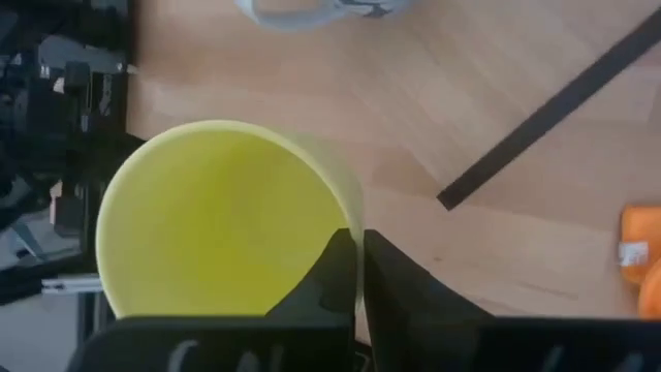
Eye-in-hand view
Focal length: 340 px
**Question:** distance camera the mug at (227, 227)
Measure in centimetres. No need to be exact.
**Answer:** 15 centimetres

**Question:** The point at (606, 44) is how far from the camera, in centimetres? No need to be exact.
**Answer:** 29 centimetres

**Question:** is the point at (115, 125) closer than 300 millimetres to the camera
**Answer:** No

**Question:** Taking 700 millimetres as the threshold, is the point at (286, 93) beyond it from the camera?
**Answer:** No

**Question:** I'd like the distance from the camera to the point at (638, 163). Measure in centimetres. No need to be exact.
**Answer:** 29 centimetres

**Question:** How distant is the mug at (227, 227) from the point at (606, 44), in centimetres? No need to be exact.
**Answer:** 35 centimetres

